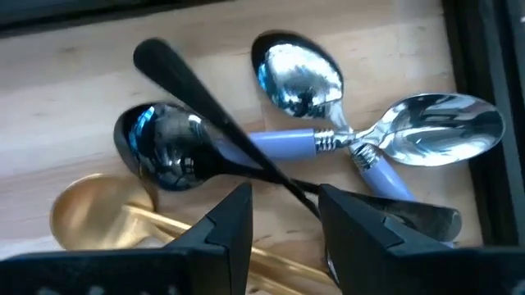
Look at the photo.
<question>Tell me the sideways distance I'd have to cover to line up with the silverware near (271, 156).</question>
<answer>Left by 9 mm.</answer>
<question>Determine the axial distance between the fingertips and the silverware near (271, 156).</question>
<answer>Approximately 16 mm.</answer>
